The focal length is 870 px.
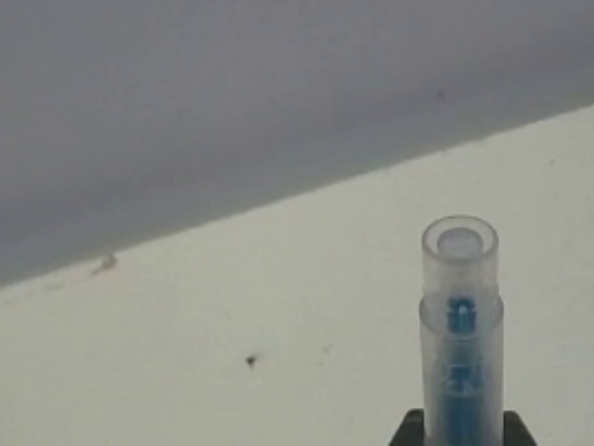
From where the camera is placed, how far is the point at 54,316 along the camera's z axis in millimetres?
519

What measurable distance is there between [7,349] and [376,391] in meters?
0.217

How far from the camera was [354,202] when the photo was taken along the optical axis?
1.679 feet

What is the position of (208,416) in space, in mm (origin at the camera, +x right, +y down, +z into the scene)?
(-42, 96, 437)

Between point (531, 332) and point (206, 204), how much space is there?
234 millimetres

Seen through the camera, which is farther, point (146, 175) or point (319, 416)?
point (146, 175)

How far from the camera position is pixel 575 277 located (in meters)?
0.426

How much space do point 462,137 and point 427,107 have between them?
0.029m

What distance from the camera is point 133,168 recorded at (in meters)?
0.550

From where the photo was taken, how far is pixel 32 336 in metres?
0.514

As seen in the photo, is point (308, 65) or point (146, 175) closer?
point (308, 65)

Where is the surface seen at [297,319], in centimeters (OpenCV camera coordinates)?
(0.1, 5.1, 46.4)

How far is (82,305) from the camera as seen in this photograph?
519mm

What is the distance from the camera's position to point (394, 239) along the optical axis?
0.482 m

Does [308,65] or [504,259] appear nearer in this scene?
[504,259]

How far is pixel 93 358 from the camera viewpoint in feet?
1.599

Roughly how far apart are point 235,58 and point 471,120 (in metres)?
0.149

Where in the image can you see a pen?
(460, 349)
